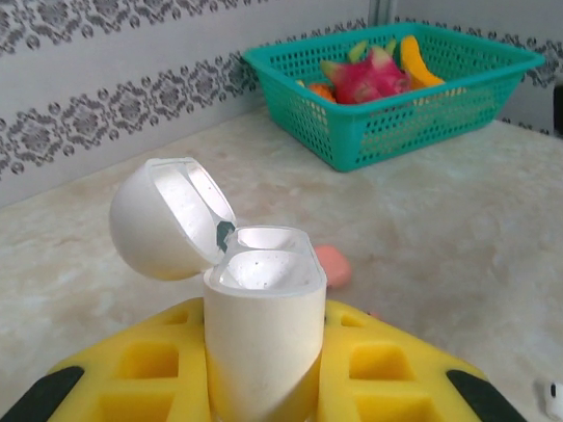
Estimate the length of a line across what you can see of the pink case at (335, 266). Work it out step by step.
Physical size ≈ 3.7 cm
Endpoints: (328, 246), (342, 285)
Size in pixels = √((342 − 328)² + (285 − 246)²) = 41 px
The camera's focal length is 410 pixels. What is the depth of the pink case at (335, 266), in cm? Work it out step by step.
Distance = focal length × physical size ÷ size in pixels = 410 × 3.7 ÷ 41 = 37.0 cm
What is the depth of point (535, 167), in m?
0.51
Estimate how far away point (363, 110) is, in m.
0.42
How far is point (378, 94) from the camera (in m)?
0.53
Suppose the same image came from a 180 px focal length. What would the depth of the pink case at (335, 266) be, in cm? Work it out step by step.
Distance = focal length × physical size ÷ size in pixels = 180 × 3.7 ÷ 41 = 16.2 cm
